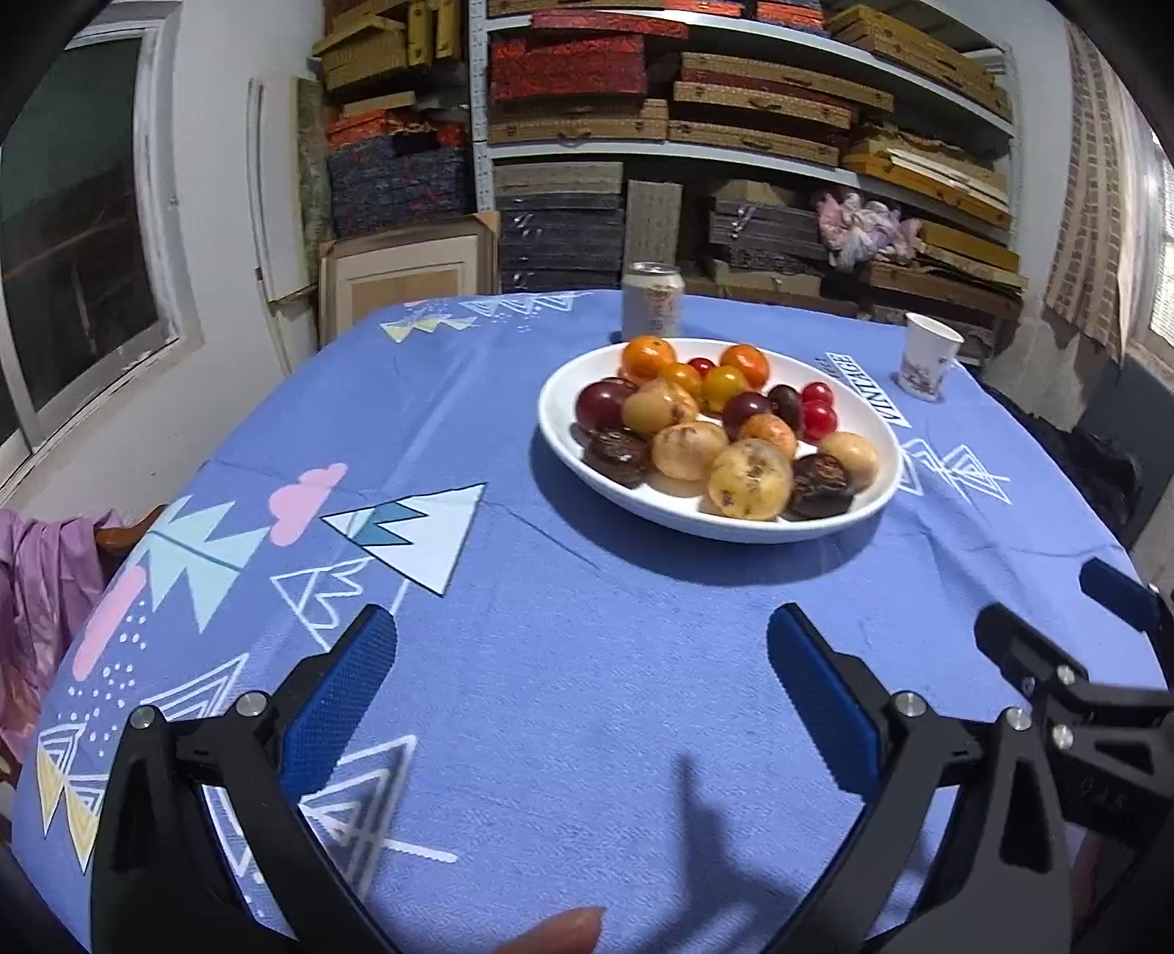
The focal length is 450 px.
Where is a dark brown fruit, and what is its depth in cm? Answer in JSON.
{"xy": [621, 455], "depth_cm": 25.7}
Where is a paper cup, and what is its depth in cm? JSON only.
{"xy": [931, 343], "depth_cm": 36.0}
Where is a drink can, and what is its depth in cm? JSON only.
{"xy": [654, 286], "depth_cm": 41.8}
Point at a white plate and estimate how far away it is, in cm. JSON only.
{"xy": [723, 528], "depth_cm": 20.2}
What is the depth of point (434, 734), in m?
0.158
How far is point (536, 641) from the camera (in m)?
0.197
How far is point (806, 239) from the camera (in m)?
1.142
